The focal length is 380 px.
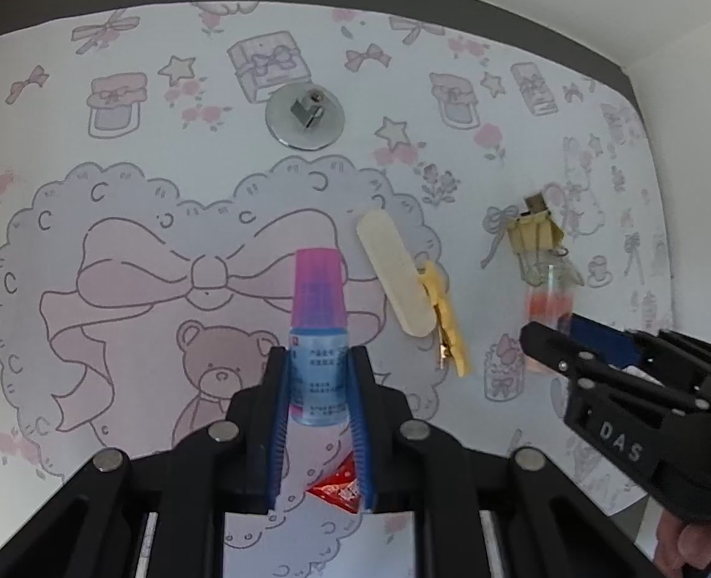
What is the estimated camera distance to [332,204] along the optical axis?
7.32 inches

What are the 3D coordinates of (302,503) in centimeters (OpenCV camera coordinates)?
(-2.6, 11.5, 18.0)

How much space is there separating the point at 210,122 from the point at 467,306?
0.555 ft

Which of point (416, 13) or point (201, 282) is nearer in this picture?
point (201, 282)

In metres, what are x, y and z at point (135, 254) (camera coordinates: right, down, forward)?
(-0.099, -0.015, 0.153)

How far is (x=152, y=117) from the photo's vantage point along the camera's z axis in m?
0.155

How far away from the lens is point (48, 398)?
5.25 inches

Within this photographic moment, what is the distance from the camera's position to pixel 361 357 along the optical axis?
0.116 meters

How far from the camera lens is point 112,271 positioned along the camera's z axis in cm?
14.8

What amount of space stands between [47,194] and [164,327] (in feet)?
0.296

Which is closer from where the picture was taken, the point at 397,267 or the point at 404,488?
the point at 404,488

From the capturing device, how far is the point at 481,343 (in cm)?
21.6

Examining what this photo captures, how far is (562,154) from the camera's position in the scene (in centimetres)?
24.7

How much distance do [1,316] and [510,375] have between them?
0.945 feet

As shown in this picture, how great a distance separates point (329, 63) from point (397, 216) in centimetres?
9.5

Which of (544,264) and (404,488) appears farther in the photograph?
(544,264)

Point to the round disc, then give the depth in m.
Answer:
(305,117), 0.177 m

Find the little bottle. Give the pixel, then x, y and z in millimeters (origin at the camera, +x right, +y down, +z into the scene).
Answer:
(317, 346), at (-11, 17, 114)

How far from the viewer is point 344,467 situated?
0.586 ft
